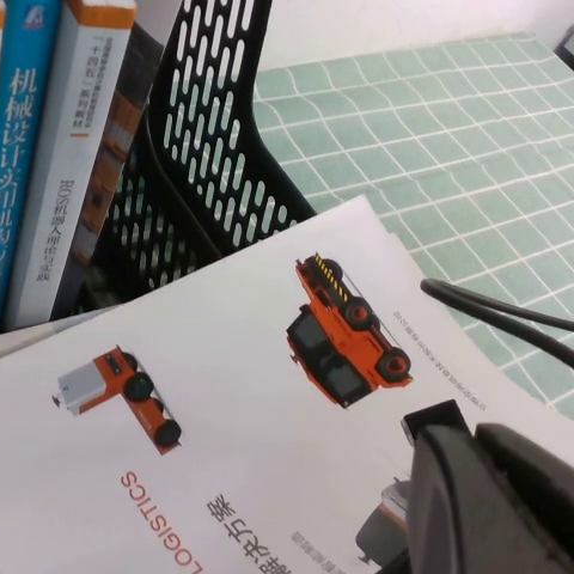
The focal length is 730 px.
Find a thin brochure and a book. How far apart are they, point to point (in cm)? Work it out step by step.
Thin brochure: at (272, 471), depth ≈ 33.0 cm
Book: at (93, 29), depth ≈ 21.6 cm
Offset in the image plane ≈ 17.1 cm
Depth offset = 33.0 − 21.6 = 11.4 cm
Distance = √(offset in the image plane² + depth offset²) = √(17.1² + 11.4²) = 20.6 cm
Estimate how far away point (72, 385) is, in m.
0.322
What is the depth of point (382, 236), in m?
0.437
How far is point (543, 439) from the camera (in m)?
0.391
